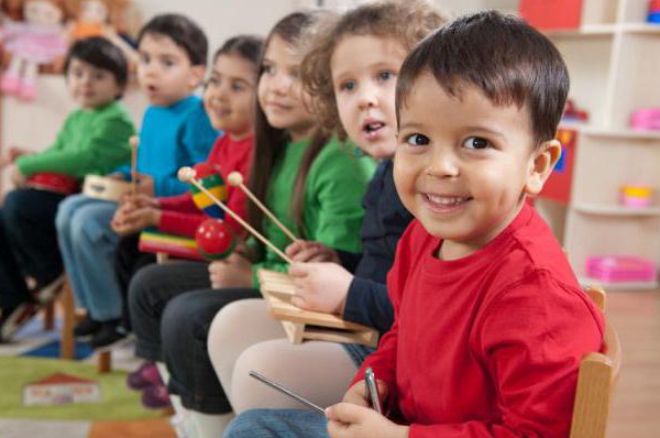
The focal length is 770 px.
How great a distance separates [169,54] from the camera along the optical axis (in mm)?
1875

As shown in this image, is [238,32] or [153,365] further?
[238,32]

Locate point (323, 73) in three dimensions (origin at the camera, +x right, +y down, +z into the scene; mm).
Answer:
(-10, -230, 1216)

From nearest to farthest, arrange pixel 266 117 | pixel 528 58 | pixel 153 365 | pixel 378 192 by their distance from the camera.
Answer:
1. pixel 528 58
2. pixel 378 192
3. pixel 266 117
4. pixel 153 365

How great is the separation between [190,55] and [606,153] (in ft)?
6.75

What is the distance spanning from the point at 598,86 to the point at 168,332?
303 centimetres

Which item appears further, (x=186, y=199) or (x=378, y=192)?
(x=186, y=199)

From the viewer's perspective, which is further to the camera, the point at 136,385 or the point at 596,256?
the point at 596,256

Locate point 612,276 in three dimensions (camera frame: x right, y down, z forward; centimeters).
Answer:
(118, 24, 326)

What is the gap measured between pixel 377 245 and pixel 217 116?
65cm

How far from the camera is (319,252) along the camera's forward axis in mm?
1159

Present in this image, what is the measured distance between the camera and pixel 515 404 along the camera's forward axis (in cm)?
64

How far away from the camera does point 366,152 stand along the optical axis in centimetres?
113

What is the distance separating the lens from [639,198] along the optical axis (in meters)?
3.30

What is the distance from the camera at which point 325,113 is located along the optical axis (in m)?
1.26

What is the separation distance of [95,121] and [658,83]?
234 cm

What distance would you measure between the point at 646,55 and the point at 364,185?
8.01 ft

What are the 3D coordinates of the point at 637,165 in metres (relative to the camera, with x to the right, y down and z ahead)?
(1.32, -0.23, 3.34)

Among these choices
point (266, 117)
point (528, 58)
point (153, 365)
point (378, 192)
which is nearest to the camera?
point (528, 58)

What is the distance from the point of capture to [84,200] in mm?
1959

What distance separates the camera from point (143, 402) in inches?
66.0

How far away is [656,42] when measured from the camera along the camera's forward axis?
3.23m

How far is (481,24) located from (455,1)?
12.8 ft
